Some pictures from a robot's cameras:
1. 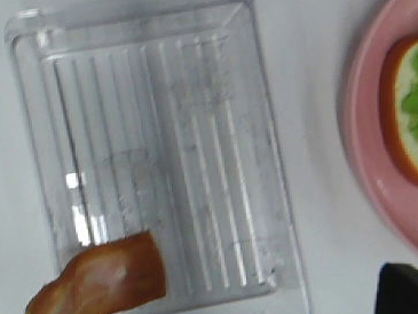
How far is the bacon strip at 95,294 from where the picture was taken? 33.2 centimeters.
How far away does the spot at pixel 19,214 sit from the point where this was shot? 33.6 centimeters.
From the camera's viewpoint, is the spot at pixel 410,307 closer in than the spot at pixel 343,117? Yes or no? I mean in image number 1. Yes.
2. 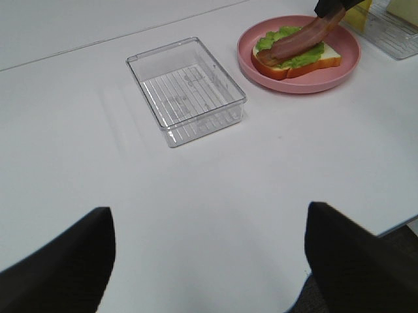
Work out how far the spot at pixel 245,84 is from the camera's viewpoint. 55.7 centimeters.
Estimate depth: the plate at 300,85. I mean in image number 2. 50.7 centimeters.
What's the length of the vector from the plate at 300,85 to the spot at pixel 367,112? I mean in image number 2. 10.7 centimeters.
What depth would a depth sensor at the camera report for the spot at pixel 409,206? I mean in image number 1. 36.5 centimeters.
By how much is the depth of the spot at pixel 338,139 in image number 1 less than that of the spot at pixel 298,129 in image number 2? 11.7 centimeters.
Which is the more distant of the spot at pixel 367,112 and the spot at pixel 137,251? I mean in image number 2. The spot at pixel 367,112.
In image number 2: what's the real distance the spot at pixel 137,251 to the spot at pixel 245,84 32.6 centimeters.
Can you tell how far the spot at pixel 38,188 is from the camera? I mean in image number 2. 44.2 centimeters.
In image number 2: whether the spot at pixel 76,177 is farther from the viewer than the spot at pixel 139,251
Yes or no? Yes.
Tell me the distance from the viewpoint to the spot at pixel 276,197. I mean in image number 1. 35.8 centimeters.
